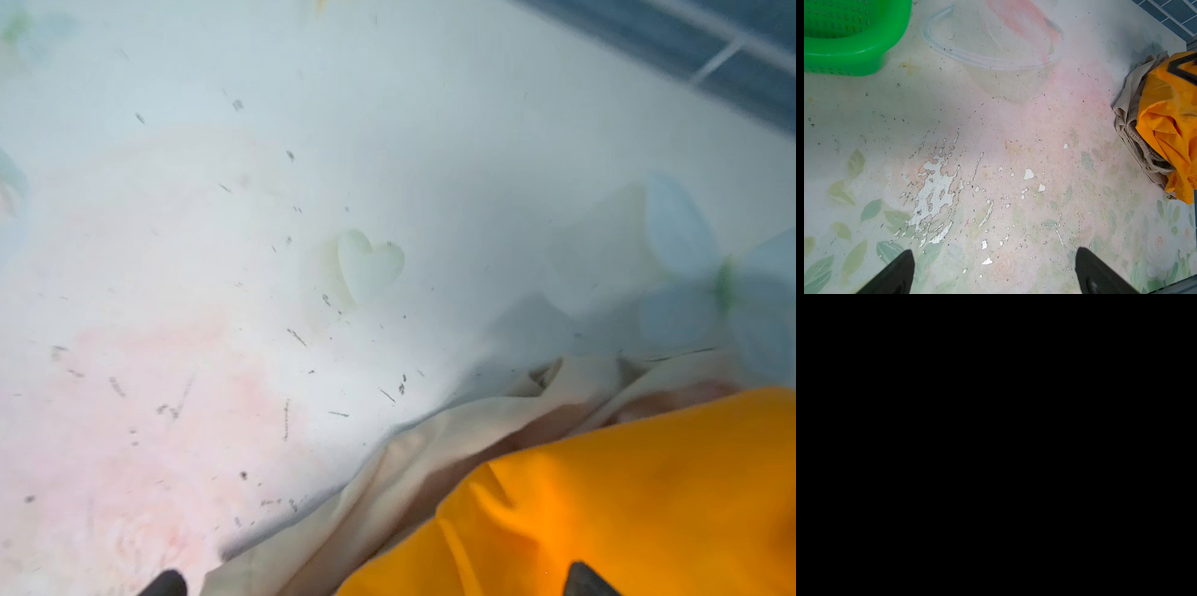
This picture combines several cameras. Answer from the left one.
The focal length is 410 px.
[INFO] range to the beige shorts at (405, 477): 181 mm
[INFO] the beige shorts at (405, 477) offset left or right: 19 mm right
